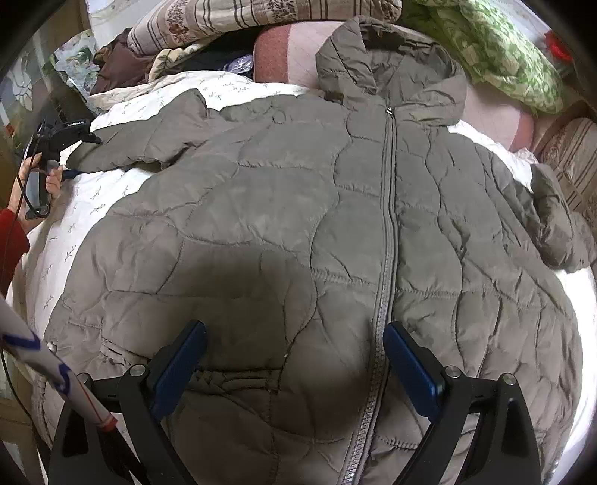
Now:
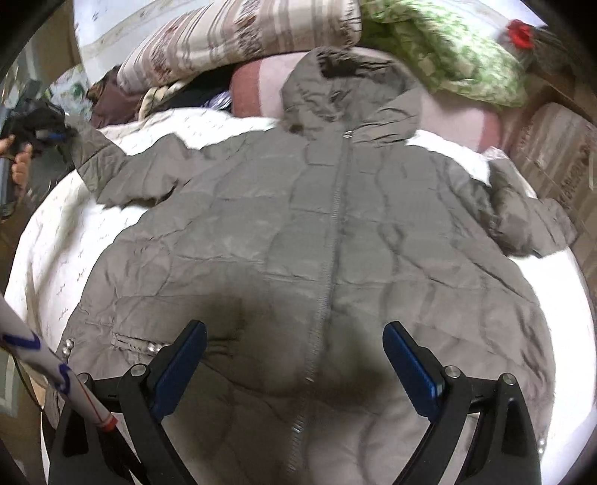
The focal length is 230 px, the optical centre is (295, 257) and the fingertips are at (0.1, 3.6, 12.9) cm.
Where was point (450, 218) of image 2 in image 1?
[499, 219]
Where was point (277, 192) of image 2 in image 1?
[319, 164]
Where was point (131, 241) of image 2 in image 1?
[127, 215]
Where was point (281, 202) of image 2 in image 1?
[325, 176]
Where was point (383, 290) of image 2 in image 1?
[455, 302]
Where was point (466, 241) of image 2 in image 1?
[516, 247]
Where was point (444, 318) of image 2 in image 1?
[509, 337]
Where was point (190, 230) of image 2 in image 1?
[207, 203]
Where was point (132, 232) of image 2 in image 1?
[130, 203]
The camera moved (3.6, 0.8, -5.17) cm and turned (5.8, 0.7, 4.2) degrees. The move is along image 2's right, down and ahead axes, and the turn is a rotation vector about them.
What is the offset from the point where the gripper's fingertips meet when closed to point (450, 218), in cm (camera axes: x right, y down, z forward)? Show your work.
Match in image 1: (499, 219)
Lens distortion: too large to triangulate
Estimated depth ≈ 25.1 cm
Right of the camera ≈ 20.5 cm
Down from the camera ≈ -5.1 cm
From the fingertips = (right, down, depth) - fingertips = (20.5, -5.1, 25.1) - (0.1, 3.6, 12.9) = (20.4, -8.7, 12.2) cm
Between the fingers? no
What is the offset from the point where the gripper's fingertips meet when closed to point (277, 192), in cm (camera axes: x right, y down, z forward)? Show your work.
Match in image 1: (319, 164)
Lens distortion: small
Corrected for the turn = (319, 164) rotated by (-5.8, -0.7, -4.2) degrees = (310, 189)
Shift in x = 310 - 277 = 33 px
Pixels from centre = 310 - 295 = 15 px
Depth = (focal length · move right - pixels from centre · move ahead) / shift = (230 · 3.6 - 15 · (-5.17)) / 33 = (828 - (-77.55)) / 33 = 905.55 / 33 = 27.4 cm
Right of the camera ≈ -2.2 cm
Down from the camera ≈ -8.0 cm
From the fingertips = (right, down, depth) - fingertips = (-2.2, -8.0, 27.4) - (0.1, 3.6, 12.9) = (-2.3, -11.6, 14.5) cm
Between the fingers? no
